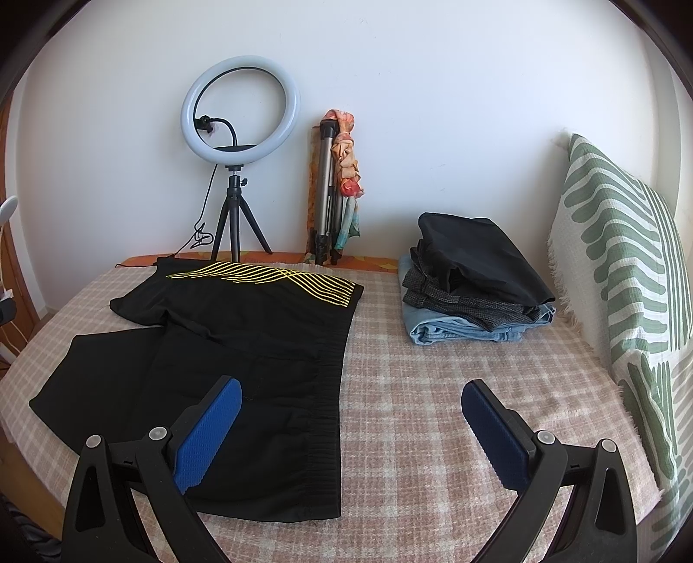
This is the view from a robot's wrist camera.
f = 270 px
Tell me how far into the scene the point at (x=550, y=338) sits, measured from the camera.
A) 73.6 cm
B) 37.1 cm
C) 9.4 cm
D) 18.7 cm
B
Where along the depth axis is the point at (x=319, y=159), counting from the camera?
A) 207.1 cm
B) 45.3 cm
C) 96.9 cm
B
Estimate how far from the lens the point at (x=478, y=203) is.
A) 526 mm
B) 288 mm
A
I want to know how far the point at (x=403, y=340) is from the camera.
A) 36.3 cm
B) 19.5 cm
A
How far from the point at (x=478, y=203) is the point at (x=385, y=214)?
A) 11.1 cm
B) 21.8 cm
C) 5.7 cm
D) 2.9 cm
B
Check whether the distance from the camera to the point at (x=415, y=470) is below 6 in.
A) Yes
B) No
B
